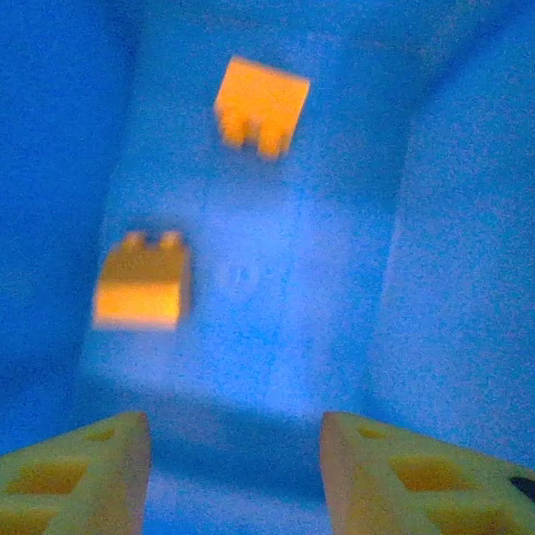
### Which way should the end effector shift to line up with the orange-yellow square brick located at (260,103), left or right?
It's right for the orange-yellow square brick located at (260,103).

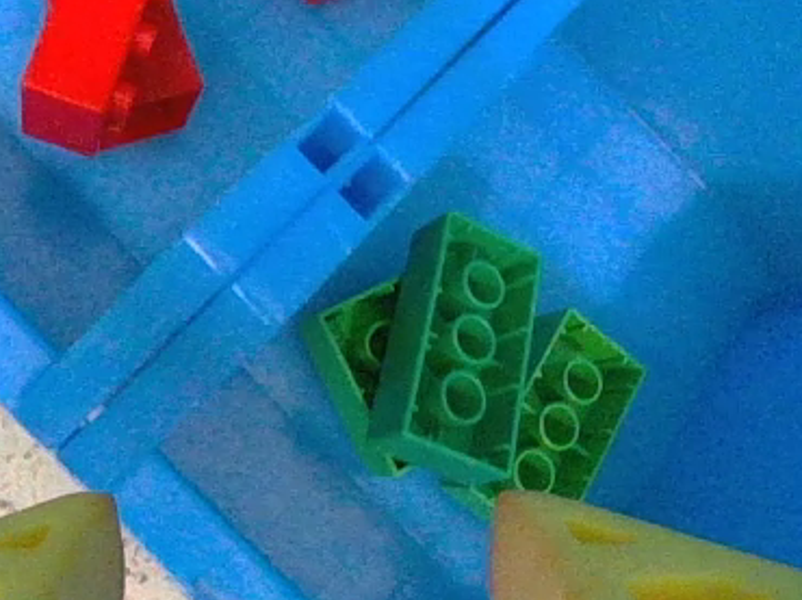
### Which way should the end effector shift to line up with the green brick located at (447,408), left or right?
It's right for the green brick located at (447,408).

